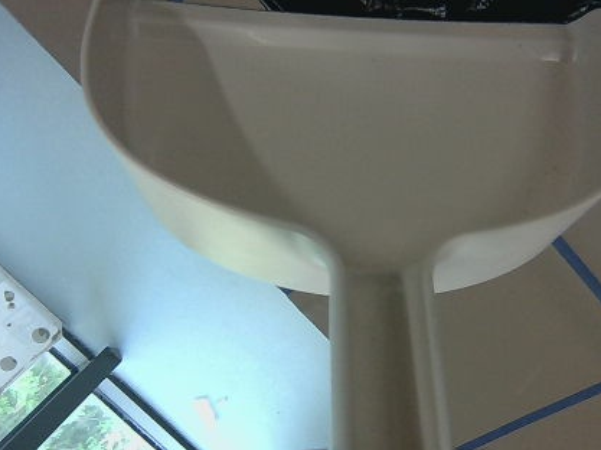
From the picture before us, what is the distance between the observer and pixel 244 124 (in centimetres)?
22.5

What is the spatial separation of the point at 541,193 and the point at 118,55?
14.5 centimetres

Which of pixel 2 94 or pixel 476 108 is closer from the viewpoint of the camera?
pixel 476 108

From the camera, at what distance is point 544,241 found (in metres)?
0.195

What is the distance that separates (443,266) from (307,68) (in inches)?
3.38

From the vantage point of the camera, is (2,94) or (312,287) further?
(2,94)

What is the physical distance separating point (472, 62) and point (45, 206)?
73.08 inches

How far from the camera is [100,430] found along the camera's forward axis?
245.5 cm

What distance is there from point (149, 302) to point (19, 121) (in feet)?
1.944

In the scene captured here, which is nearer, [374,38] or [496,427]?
[374,38]

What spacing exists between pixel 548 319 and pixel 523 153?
366mm

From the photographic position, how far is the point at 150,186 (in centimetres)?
18.6

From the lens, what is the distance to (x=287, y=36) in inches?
8.98

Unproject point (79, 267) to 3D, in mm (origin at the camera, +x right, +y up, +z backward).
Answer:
(-641, -125, -1989)

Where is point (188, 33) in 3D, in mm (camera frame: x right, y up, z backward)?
(-37, 64, -229)

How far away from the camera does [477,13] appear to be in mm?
433

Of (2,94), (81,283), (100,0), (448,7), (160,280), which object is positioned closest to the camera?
(100,0)

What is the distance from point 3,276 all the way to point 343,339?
2241 mm

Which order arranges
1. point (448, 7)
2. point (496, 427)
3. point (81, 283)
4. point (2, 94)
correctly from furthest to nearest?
point (81, 283), point (2, 94), point (496, 427), point (448, 7)

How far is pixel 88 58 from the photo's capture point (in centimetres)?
20.8

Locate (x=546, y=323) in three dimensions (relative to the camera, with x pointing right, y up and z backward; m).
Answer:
(0.207, -0.083, -0.548)

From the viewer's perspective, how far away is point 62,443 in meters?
2.375

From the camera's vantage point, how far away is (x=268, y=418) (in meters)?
2.028
